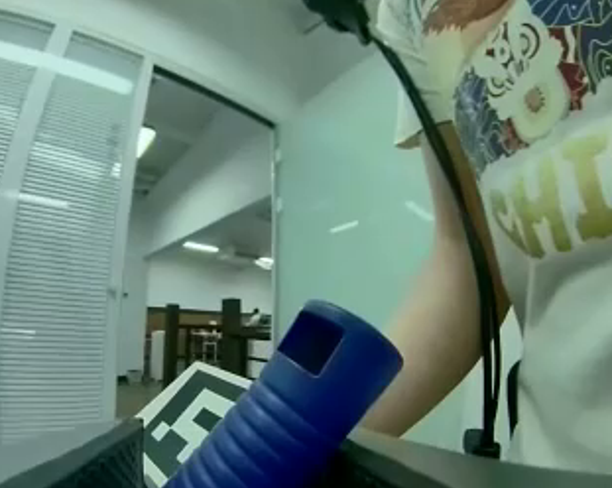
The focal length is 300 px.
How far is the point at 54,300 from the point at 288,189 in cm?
143.0

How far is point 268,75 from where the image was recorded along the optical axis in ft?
6.73

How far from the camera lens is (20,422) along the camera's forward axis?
0.61 m

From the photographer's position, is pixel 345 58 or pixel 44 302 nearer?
pixel 44 302

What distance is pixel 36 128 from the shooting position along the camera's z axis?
0.84m

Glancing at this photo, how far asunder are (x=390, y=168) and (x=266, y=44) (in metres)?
1.51

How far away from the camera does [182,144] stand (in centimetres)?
390.6

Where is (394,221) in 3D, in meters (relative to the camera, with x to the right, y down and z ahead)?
(0.419, -0.108, 1.449)

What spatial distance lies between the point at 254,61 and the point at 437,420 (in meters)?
2.39

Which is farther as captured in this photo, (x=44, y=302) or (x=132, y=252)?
(x=132, y=252)

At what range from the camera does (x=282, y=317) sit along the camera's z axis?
172.1cm

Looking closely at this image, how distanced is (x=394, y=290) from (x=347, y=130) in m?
0.89

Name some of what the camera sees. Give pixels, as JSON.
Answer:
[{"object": "ribbed blue handle grip", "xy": [250, 449]}]

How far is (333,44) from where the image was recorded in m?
2.41

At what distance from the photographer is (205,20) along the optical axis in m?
1.68

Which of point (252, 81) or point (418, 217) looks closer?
point (418, 217)

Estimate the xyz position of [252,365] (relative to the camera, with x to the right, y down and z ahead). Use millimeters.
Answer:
(-480, 1186, 2724)

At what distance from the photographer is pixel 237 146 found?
3.34 m
